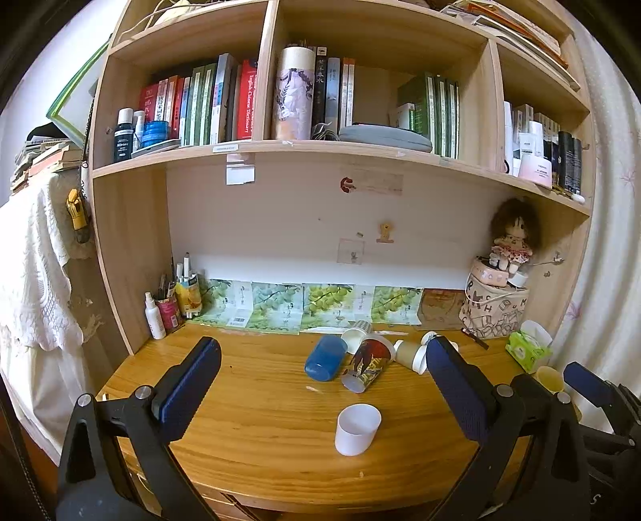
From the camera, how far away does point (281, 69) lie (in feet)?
0.951

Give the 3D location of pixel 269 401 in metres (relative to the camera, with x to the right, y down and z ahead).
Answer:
(-0.103, 0.265, 0.428)

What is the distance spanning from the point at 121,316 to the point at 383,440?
629mm

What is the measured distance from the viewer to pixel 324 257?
68.8cm

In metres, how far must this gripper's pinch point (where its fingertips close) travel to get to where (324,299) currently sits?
0.607

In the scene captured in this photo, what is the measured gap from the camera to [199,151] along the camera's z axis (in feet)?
1.024

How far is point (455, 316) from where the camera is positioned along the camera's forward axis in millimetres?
744

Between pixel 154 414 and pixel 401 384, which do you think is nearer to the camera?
pixel 154 414

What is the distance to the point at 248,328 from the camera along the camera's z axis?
66.1cm

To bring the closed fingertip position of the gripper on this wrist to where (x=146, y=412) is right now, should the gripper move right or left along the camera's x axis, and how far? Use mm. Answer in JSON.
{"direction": "left", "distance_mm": 57}

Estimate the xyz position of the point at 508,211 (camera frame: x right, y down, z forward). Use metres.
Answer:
(0.571, -0.172, 0.580)

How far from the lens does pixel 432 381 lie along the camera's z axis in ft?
1.584

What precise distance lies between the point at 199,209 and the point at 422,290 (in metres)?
0.714

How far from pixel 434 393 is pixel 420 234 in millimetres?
428

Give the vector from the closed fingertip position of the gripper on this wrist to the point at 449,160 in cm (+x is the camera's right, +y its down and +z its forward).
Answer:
(19.4, -19.8, 18.1)

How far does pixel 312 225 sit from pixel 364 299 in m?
0.271

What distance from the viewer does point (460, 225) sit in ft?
2.119

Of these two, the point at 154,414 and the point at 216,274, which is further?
the point at 216,274

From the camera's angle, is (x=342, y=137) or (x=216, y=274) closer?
(x=342, y=137)

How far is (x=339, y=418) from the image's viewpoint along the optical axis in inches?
12.39

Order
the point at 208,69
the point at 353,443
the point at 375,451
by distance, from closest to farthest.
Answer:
the point at 353,443
the point at 375,451
the point at 208,69

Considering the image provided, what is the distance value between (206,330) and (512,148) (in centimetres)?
87.0

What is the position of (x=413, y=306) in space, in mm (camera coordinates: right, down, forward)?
(293, 124, 741)

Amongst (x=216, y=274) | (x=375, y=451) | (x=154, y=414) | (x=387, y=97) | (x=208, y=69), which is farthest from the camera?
(x=216, y=274)

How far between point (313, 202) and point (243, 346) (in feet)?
1.365

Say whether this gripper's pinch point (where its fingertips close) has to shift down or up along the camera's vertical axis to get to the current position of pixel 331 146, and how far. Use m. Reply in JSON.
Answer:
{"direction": "up", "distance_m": 0.201}

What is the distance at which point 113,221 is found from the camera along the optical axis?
40.4cm
